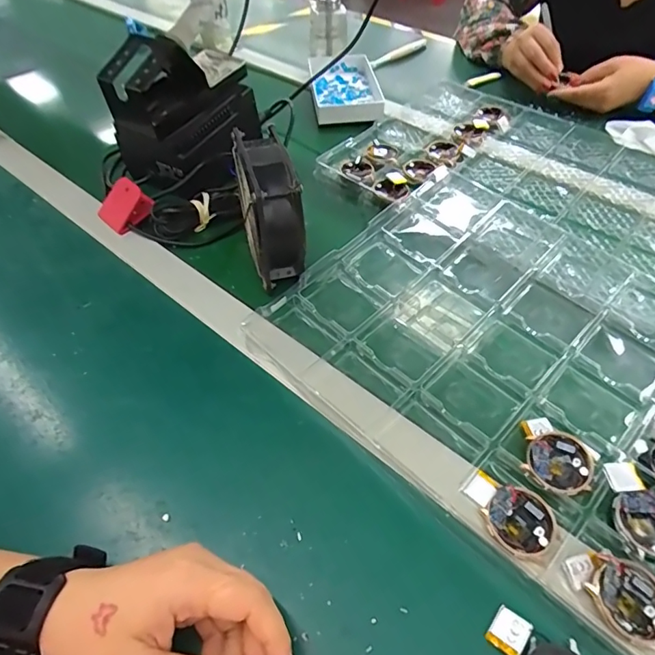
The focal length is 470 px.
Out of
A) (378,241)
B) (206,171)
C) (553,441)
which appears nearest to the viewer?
(553,441)

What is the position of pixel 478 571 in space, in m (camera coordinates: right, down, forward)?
(0.097, 0.156, 0.303)

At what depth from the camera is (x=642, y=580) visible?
0.29m

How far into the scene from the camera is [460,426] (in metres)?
0.36

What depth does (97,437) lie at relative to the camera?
38.5cm

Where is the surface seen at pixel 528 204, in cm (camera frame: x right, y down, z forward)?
(23.7, -14.4, 55.8)

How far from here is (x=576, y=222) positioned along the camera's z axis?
0.54 metres

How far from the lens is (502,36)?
0.78 meters

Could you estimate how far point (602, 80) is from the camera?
676 millimetres

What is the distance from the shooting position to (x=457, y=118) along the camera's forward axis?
26.75 inches

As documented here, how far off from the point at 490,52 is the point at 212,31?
47.4 cm

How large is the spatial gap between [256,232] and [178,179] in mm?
183

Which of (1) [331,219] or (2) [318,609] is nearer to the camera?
(2) [318,609]

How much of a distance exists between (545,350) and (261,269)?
0.883ft

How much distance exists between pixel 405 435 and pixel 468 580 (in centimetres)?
10.4

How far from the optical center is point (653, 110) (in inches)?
26.96

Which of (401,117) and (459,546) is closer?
(459,546)

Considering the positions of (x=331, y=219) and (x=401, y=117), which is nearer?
(x=331, y=219)

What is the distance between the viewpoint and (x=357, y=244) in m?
0.47

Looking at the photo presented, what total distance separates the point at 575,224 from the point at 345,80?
44.4 cm

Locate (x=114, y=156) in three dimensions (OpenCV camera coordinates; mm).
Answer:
(-285, -228, 634)

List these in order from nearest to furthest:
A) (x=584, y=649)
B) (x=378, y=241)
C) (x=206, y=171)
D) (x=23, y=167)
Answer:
1. (x=584, y=649)
2. (x=378, y=241)
3. (x=206, y=171)
4. (x=23, y=167)
